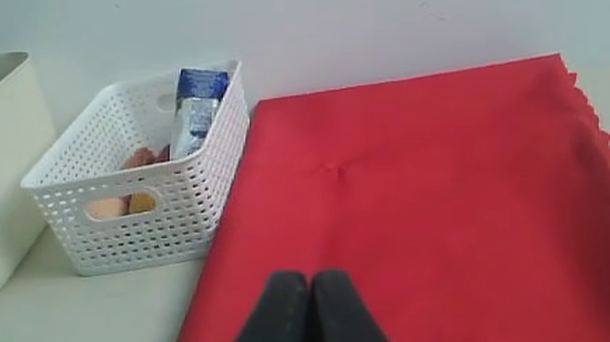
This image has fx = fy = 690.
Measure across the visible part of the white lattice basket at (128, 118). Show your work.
Real span: about 17.1 cm
Edges: (32, 194), (240, 155)
Span in pixels = sqrt((240 - 32)^2 + (194 - 155)^2) = 212 px
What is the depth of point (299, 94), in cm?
71.3
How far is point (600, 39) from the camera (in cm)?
68.5
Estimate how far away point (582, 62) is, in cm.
69.6
